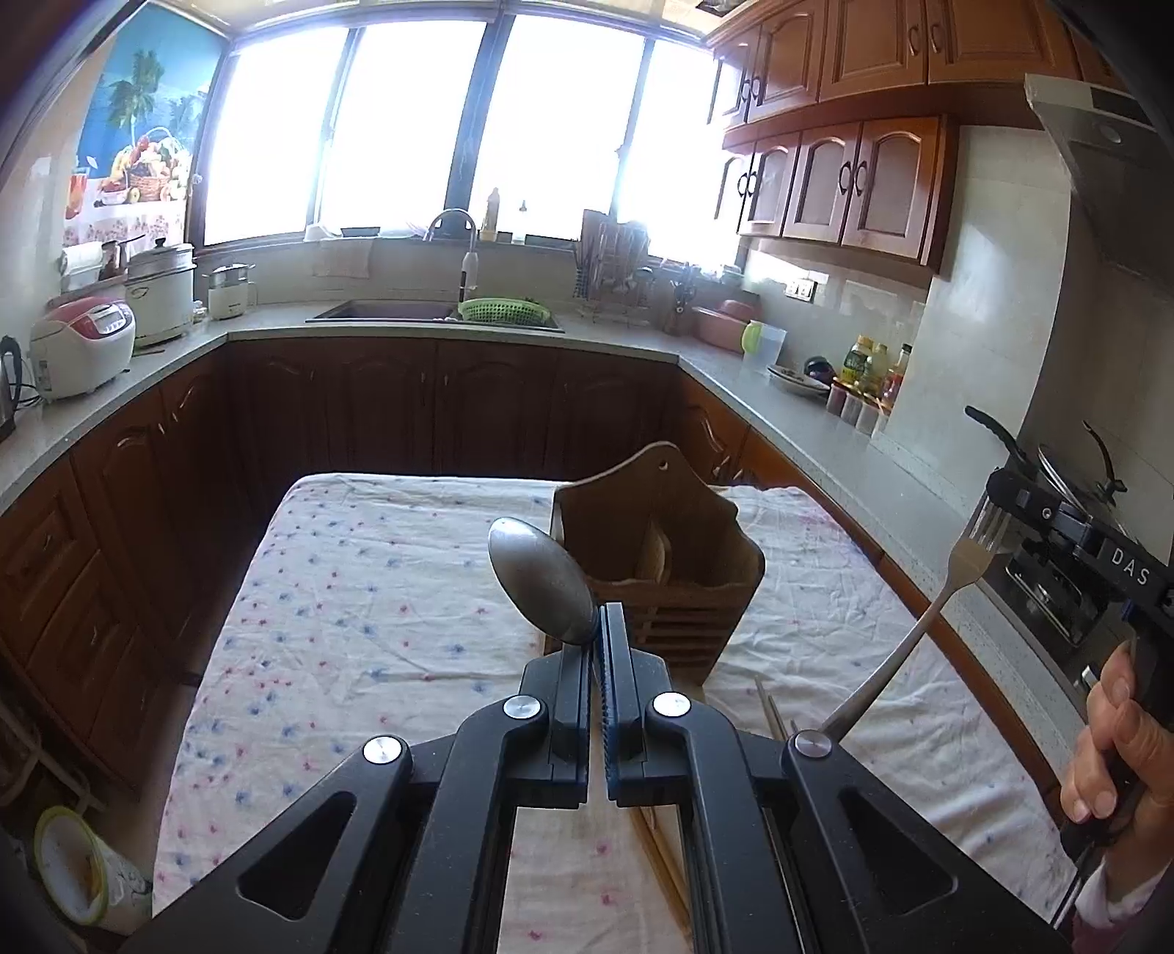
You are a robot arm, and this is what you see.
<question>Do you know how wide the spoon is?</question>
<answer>Roughly 0.018 meters.</answer>
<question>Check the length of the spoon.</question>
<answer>Roughly 0.038 meters.</answer>
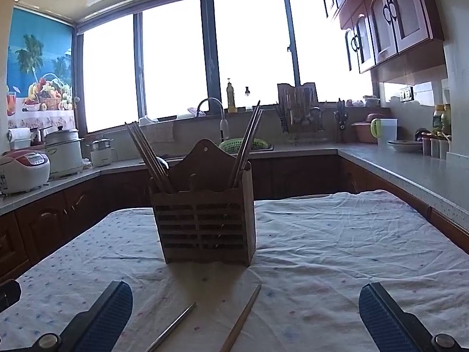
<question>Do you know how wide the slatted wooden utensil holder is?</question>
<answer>Roughly 0.156 meters.</answer>
